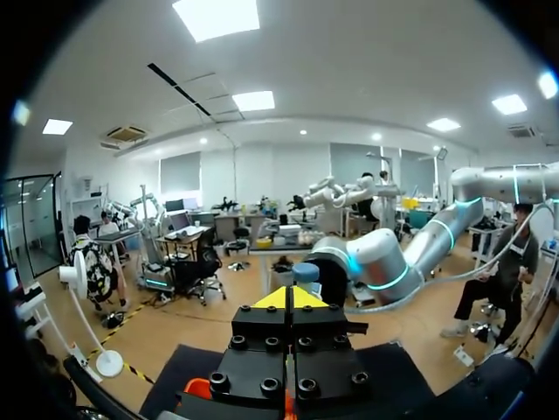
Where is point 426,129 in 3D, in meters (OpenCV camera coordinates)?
(3.112, -2.026, 2.927)

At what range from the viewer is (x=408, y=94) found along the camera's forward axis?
1.786 meters

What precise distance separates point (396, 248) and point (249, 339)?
33.9cm

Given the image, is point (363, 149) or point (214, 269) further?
point (363, 149)

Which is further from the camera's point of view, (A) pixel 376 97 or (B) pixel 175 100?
(A) pixel 376 97

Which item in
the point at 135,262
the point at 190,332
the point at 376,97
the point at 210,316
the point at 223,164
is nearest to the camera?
the point at 190,332

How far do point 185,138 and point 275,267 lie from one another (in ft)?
10.932

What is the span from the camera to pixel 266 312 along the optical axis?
0.268 feet

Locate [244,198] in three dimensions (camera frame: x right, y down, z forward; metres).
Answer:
(-1.170, -0.563, 4.838)

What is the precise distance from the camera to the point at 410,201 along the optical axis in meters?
3.869

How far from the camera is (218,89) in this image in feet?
6.267

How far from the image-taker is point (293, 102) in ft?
8.487

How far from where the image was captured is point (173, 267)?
1.957 m

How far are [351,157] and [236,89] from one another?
3.716m

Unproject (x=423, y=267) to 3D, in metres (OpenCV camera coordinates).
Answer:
(0.302, 0.107, 0.325)

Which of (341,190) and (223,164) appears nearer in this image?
(341,190)

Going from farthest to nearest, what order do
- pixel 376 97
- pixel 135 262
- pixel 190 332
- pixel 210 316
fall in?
pixel 135 262 > pixel 376 97 > pixel 210 316 > pixel 190 332

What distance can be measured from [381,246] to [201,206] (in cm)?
530.2

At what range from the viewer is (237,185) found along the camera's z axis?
15.754 feet

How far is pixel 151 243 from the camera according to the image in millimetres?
2074

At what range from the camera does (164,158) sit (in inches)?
185.87

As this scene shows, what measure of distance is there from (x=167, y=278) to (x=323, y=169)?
4.329 metres

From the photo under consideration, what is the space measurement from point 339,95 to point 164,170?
17.414 feet
